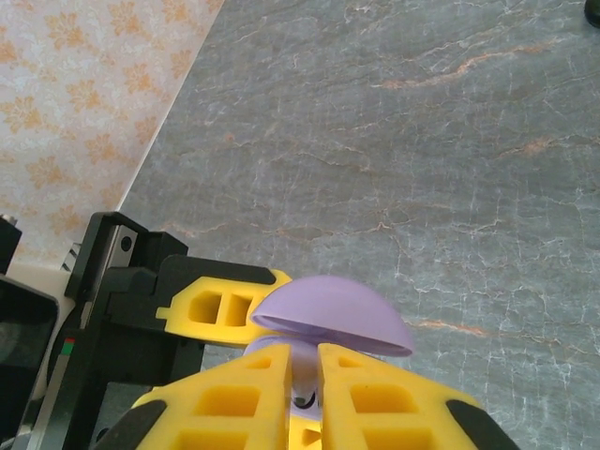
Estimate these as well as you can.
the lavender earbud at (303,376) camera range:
9.8 cm
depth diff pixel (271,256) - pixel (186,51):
-25.8 cm
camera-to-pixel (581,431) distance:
25.7 cm
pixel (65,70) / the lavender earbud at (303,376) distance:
66.2 cm
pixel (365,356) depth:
8.1 cm
